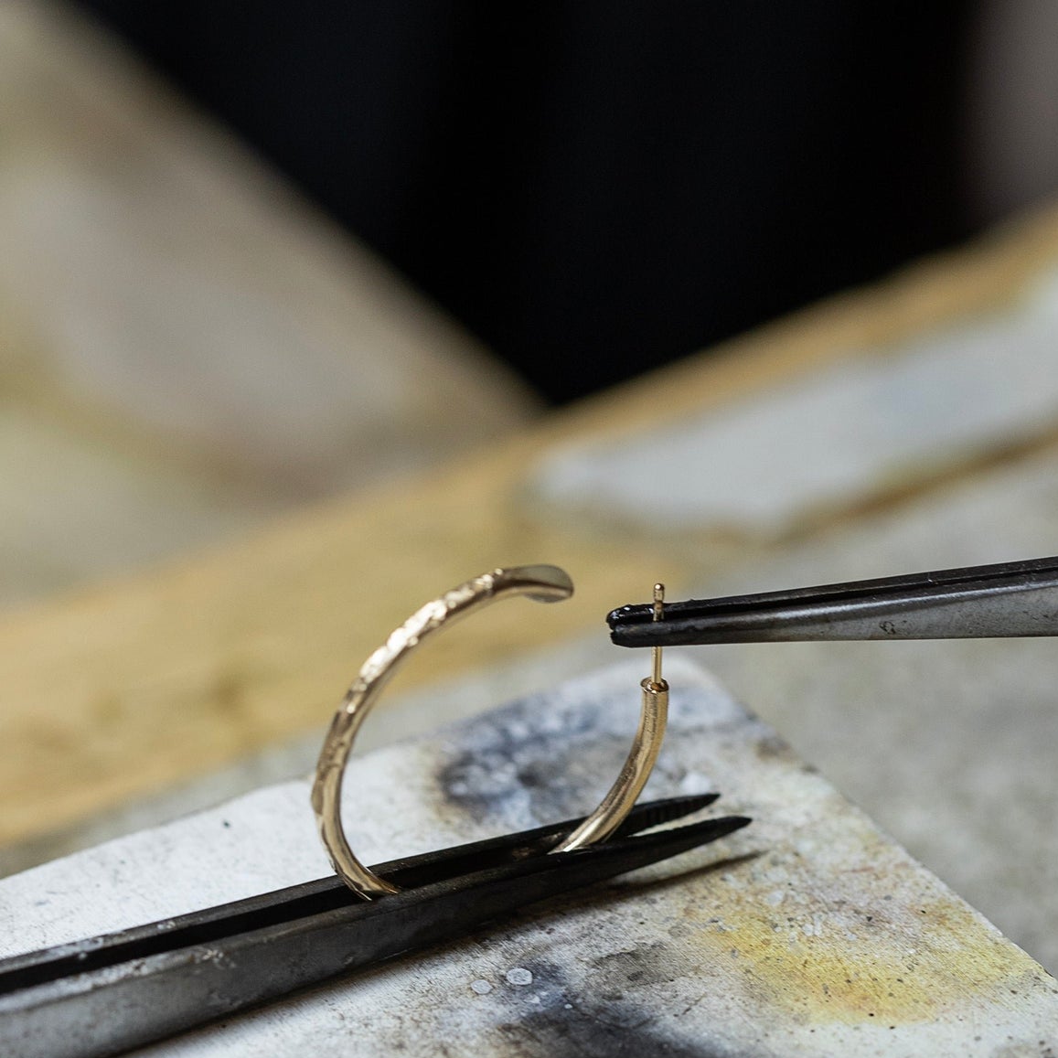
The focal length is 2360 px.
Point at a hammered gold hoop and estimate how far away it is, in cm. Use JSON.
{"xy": [390, 659], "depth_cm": 16.0}
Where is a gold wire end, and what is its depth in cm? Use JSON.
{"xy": [657, 650], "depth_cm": 17.3}
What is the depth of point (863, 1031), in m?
0.166
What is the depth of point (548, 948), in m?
0.172
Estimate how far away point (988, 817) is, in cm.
22.7
